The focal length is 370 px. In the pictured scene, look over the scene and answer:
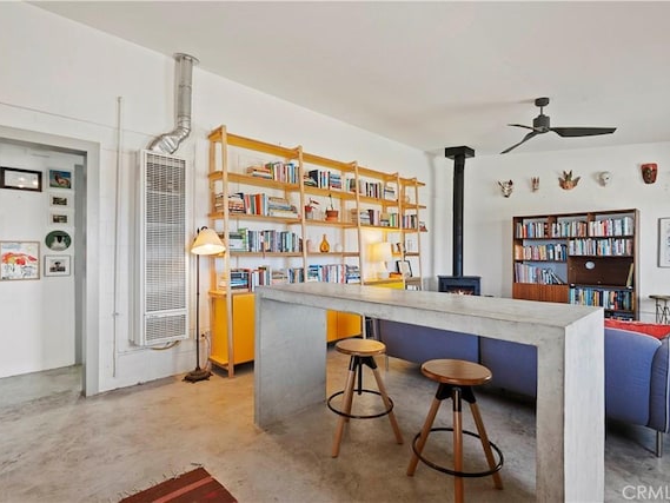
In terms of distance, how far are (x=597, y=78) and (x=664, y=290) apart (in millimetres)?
3464

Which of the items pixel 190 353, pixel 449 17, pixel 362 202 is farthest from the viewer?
pixel 362 202

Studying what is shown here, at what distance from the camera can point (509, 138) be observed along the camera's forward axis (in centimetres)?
564

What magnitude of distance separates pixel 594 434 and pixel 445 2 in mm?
2801

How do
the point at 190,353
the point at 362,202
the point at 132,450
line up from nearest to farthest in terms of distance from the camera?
the point at 132,450, the point at 190,353, the point at 362,202

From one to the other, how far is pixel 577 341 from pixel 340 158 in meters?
4.32

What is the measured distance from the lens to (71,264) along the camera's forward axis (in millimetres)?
3795

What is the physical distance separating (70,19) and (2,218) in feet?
6.24

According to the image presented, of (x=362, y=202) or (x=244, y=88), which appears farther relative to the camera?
(x=362, y=202)

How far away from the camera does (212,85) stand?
12.6 ft

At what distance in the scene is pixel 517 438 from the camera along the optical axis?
91.5 inches

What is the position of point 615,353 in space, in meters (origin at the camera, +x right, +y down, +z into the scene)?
(1.70, 0.62, 2.24)

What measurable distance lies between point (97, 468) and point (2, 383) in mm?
2095

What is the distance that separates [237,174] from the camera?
379 centimetres

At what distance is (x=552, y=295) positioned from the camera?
18.8ft

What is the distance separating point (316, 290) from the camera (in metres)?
2.34

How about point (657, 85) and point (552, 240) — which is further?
point (552, 240)

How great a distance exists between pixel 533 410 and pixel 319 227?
3.11 metres

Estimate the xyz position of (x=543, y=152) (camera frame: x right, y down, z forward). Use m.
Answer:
(3.52, -1.67, 6.22)

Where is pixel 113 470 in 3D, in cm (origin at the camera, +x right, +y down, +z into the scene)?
(-120, 119, 198)

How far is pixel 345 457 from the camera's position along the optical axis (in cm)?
209

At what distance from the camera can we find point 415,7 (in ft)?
8.91
